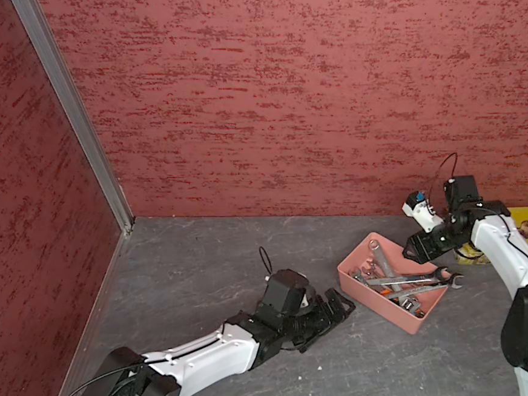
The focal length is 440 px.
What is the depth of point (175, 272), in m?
1.116
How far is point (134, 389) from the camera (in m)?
0.509
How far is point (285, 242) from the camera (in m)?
1.188
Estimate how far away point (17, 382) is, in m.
0.821
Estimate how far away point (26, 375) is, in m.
0.853
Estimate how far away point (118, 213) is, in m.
1.217
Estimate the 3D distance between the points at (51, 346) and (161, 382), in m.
0.594
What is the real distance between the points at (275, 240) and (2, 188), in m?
0.612
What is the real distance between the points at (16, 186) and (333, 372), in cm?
72.2
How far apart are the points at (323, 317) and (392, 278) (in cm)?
31.8
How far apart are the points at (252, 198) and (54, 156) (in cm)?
47.4
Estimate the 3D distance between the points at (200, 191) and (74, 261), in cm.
35.9
